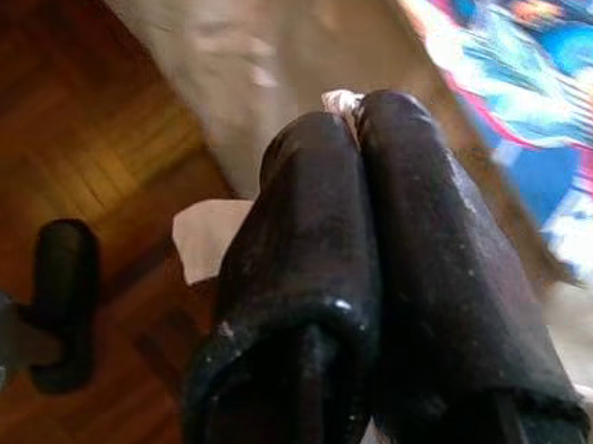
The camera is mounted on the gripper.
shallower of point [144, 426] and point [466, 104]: Point [466, 104].
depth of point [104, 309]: 69.6 cm.
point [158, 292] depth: 69.2 cm.
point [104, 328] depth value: 69.6 cm.
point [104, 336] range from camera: 69.6 cm.
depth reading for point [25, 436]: 70.5 cm.
